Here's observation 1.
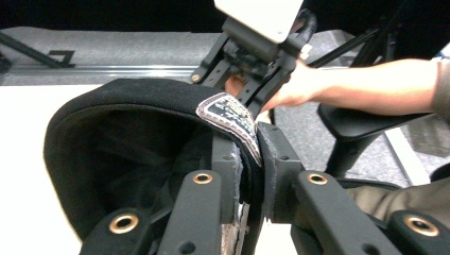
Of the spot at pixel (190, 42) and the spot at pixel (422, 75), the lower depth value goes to the spot at pixel (422, 75).
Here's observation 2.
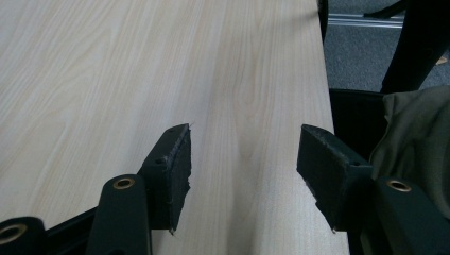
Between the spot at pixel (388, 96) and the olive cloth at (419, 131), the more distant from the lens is the spot at pixel (388, 96).
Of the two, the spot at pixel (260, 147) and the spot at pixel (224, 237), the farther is the spot at pixel (260, 147).
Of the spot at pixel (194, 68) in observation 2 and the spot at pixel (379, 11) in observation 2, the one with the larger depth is the spot at pixel (379, 11) in observation 2.
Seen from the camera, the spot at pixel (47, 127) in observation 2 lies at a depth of 19.9 centimeters.
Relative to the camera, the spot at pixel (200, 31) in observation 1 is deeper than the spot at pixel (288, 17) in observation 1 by 121.7 centimeters.
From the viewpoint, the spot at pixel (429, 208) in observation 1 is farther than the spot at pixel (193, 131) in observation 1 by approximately 13.9 centimeters.
